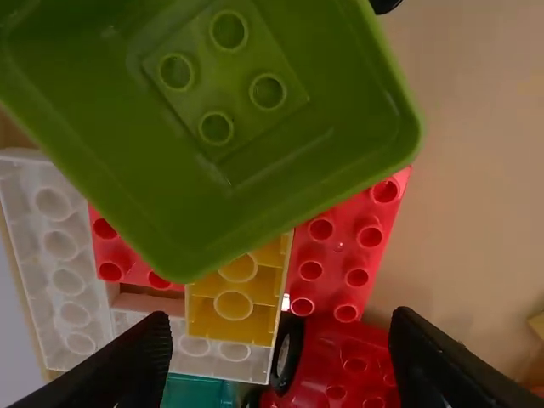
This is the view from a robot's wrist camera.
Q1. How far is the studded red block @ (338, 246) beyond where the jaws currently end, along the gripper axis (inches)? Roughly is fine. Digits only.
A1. 1

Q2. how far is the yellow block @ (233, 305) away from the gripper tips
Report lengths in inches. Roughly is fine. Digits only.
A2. 1

